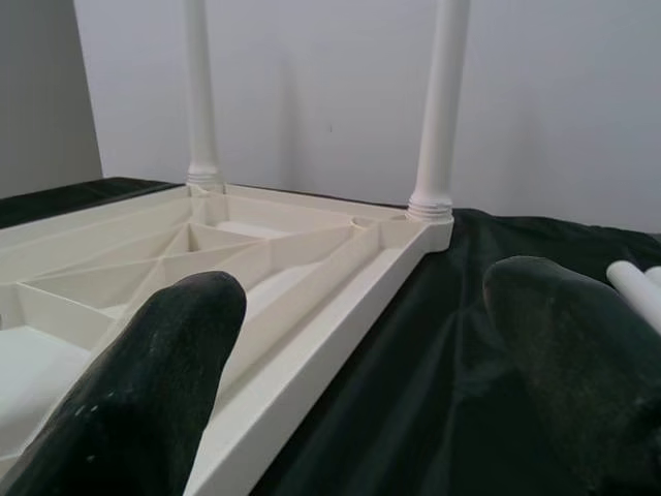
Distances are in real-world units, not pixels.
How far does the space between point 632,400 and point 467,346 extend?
0.826 ft

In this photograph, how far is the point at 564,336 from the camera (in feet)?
0.234

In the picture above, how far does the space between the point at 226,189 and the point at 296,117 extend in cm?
20.6

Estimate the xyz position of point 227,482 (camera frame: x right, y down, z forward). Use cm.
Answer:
(-4.3, 9.8, 16.9)

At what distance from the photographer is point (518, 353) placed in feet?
0.290

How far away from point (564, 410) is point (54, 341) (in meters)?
0.318

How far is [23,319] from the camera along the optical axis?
30.2 cm

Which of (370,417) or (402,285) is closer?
(370,417)

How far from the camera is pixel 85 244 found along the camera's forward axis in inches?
16.15

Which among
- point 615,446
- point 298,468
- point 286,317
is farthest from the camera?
point 286,317

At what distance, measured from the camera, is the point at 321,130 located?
72.1 cm

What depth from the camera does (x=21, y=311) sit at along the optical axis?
296mm

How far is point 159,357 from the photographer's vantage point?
0.062 metres

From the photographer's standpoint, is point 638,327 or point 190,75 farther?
point 190,75

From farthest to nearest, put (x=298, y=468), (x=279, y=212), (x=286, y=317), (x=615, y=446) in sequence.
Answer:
(x=279, y=212)
(x=286, y=317)
(x=298, y=468)
(x=615, y=446)

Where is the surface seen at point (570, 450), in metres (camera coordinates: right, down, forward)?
(0.041, 0.036, 0.071)

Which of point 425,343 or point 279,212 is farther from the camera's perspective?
point 279,212

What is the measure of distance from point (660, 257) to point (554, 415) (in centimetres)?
53.2

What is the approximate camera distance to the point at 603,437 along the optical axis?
63 millimetres

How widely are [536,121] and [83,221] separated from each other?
1.978 feet

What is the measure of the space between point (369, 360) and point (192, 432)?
22.6cm

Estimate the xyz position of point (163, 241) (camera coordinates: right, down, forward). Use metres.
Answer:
(-0.169, -0.001, 0.415)

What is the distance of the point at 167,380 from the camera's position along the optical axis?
0.063 meters
